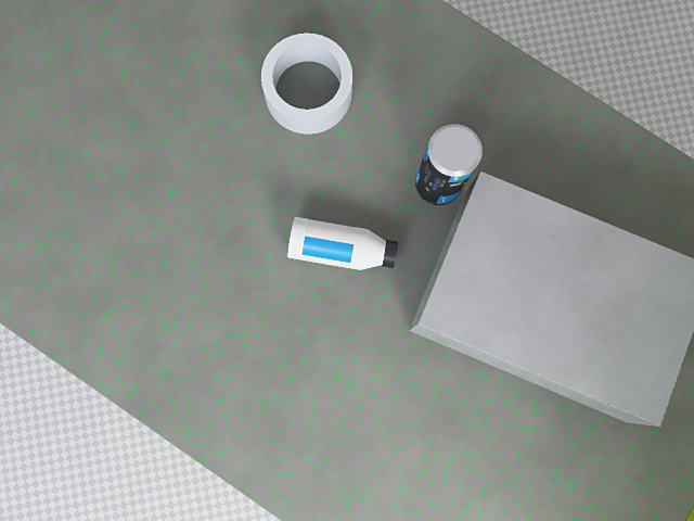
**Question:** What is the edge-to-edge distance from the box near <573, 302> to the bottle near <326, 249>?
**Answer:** 1.7 inches

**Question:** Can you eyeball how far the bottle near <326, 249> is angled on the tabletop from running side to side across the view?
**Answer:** 10°

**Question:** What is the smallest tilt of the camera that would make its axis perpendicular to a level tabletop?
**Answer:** 9°

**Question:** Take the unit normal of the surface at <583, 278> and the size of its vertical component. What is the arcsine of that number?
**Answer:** 90°

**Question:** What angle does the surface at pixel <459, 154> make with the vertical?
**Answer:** 90°

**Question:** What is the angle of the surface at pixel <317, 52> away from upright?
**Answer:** 0°

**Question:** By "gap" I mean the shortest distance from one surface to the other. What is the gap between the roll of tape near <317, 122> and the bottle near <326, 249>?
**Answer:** 4.1 inches

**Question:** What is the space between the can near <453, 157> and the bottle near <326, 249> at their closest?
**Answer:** 2.4 inches

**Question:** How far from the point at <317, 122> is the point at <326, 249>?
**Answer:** 5.6 inches

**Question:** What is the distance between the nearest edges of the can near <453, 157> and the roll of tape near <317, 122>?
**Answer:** 4.2 inches

